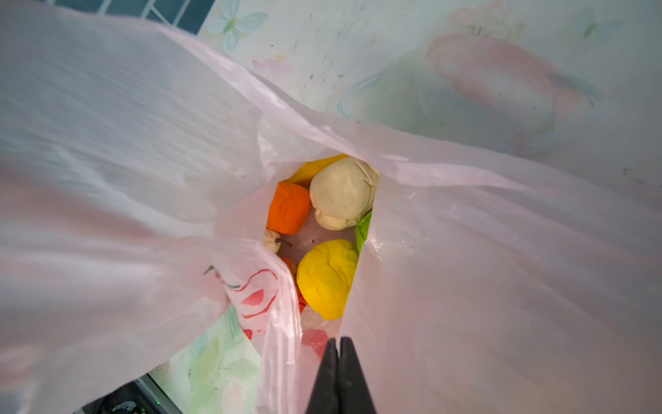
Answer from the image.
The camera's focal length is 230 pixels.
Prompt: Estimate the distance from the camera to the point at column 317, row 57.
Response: 33.7 cm

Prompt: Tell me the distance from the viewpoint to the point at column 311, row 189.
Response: 23.4 cm

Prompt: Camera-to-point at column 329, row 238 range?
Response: 28.3 cm

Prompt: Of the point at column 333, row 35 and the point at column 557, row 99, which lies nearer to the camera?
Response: The point at column 557, row 99

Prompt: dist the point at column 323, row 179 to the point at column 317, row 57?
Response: 21.4 cm

